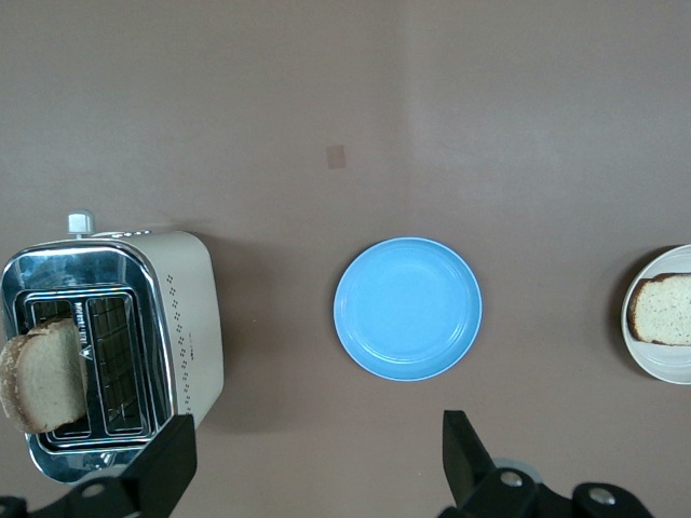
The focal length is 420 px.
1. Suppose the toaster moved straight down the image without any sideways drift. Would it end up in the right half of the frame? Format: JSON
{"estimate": "no"}
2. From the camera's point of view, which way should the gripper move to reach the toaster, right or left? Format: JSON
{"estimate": "left"}
